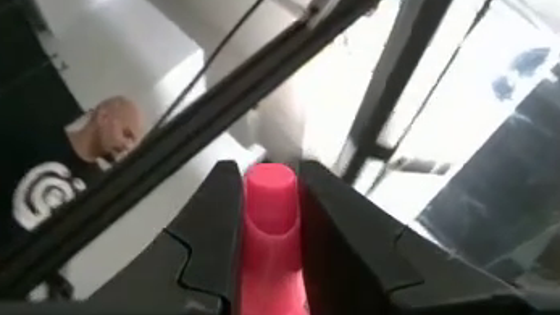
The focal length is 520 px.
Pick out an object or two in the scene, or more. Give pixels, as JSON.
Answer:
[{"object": "person", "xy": [63, 194]}]

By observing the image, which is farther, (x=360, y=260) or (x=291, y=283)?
(x=291, y=283)

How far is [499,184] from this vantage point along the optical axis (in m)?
2.909

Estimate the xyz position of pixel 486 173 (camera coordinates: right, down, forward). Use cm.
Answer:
(107.9, 7.7, 290.5)

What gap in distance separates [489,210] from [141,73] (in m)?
2.144

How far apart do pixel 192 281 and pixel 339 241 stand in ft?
0.081

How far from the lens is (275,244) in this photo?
0.319 feet

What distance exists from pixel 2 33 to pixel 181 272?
261.4 cm

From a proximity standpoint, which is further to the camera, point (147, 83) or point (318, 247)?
point (147, 83)

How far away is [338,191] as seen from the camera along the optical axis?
9.3 centimetres

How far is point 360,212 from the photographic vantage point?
85 millimetres

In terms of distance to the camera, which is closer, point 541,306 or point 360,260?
point 541,306

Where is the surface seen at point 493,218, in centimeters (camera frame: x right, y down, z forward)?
(119.0, 33.6, 313.4)

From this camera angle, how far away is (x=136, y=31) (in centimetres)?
313.6

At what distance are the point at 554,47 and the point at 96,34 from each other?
2.383 m

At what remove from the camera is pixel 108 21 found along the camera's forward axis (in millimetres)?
3097

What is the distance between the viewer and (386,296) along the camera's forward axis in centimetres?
6.4

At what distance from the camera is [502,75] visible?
2.384 meters
